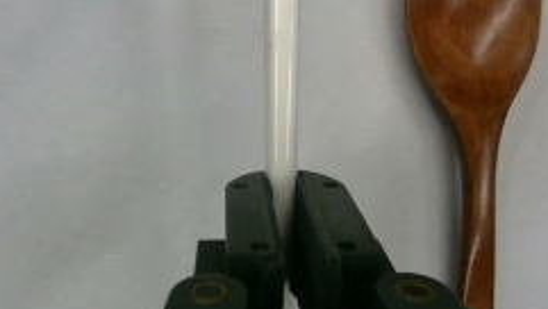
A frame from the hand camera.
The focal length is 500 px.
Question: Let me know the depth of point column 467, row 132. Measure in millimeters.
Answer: From the viewpoint of this photo, point column 467, row 132 is 147 millimetres away.

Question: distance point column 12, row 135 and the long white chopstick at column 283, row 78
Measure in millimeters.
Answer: The segment joining point column 12, row 135 and the long white chopstick at column 283, row 78 has a length of 90 millimetres.

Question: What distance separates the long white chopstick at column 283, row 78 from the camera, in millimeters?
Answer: The long white chopstick at column 283, row 78 sits 87 millimetres from the camera.

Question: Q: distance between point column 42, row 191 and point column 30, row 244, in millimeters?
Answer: A straight line from point column 42, row 191 to point column 30, row 244 would be 15 millimetres long.

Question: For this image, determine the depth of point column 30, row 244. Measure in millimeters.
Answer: The estimated depth of point column 30, row 244 from the camera is 135 millimetres.

